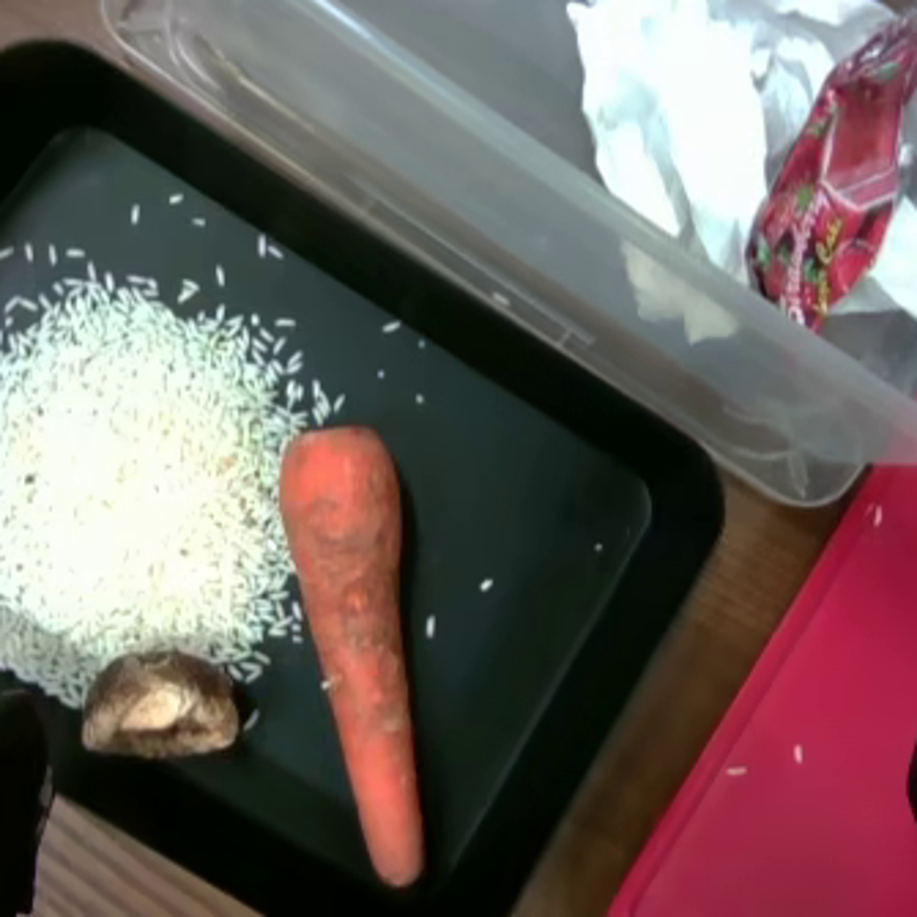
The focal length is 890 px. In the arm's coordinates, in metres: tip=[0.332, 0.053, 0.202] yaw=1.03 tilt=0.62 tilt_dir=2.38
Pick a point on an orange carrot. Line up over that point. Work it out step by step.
Orange carrot: pixel (357, 628)
Where the gripper would land: (392, 621)
Offset right in the picture: about -0.011 m
Offset up in the picture: about -0.002 m
Picture right, in the arm's axes = (cos(yaw), sin(yaw)) = (cos(1.03), sin(1.03)) = (0.515, 0.857)
Picture up, in the arm's axes = (-sin(yaw), cos(yaw)) = (-0.857, 0.515)
Move = offset right * picture right + offset up * picture up = -0.011 * (0.515, 0.857) + (-0.002) * (-0.857, 0.515) = (-0.004, -0.010) m
Goal = tip + move = (0.332, 0.053) + (-0.004, -0.010) = (0.328, 0.043) m
Length of the move = sqrt((-0.004)^2 + (-0.010)^2) = 0.011 m
Lined up before the move (within 0.02 m)? 0.011 < 0.02, so yes
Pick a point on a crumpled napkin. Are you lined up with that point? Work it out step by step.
Crumpled napkin: pixel (710, 83)
Where the gripper would land: (392, 621)
Offset right in the picture: about 0.099 m
Offset up in the picture: about 0.176 m
Picture right, in the arm's axes = (cos(yaw), sin(yaw)) = (cos(1.03), sin(1.03)) = (0.515, 0.857)
Picture up, in the arm's axes = (-sin(yaw), cos(yaw)) = (-0.857, 0.515)
Move = offset right * picture right + offset up * picture up = 0.099 * (0.515, 0.857) + 0.176 * (-0.857, 0.515) = (-0.100, 0.175) m
Goal = tip + move = (0.332, 0.053) + (-0.100, 0.175) = (0.232, 0.228) m
Length of the move = sqrt((-0.100)^2 + 0.175^2) = 0.202 m
Lined up (within 0.02 m)? 0.202 >= 0.02, so no
